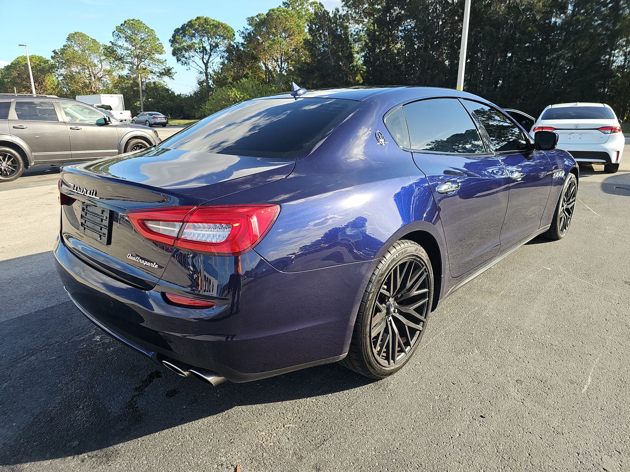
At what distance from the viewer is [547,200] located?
406cm

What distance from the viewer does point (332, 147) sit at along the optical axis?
7.00 feet

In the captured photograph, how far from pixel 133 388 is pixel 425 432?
5.11 feet

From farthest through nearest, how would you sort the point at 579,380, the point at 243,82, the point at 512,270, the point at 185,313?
the point at 243,82 > the point at 512,270 > the point at 579,380 > the point at 185,313

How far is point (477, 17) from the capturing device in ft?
111

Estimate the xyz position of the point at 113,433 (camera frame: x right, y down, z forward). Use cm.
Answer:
(-95, 93, 197)

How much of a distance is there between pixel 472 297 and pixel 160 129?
3458 centimetres

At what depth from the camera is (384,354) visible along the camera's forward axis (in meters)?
2.34

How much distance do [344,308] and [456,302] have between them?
1.72 m

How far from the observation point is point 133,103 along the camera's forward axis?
66.0 metres

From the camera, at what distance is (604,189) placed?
781cm

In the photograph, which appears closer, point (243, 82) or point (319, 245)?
point (319, 245)

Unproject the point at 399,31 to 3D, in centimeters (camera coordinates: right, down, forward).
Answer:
(800, -1929, 3931)

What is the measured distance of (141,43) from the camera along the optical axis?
68.4 m

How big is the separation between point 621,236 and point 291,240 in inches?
198

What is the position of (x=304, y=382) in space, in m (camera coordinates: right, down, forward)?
(-0.06, 0.84, 2.39)

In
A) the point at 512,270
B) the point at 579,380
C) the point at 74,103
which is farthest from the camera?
the point at 74,103

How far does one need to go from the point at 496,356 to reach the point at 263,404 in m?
1.49

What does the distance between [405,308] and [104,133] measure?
386 inches

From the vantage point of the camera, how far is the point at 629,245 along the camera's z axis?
4.71 metres

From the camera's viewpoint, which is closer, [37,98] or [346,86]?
[346,86]

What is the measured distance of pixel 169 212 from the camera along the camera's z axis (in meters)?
1.71

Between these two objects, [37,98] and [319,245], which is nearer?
[319,245]
